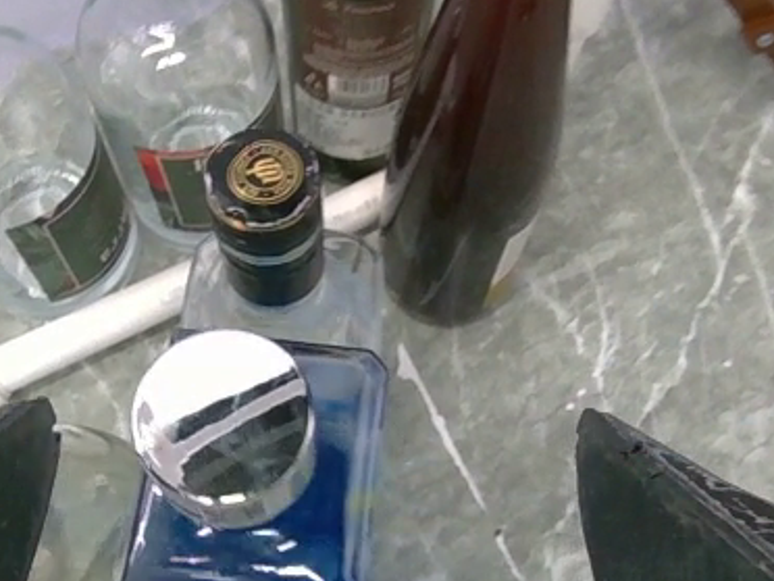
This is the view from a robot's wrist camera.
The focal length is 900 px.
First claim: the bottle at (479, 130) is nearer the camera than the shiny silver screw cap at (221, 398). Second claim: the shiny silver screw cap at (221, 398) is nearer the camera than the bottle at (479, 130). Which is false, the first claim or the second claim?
the first claim
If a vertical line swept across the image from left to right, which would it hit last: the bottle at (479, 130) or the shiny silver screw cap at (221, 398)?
the bottle
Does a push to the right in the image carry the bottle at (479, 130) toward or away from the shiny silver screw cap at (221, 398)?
away from
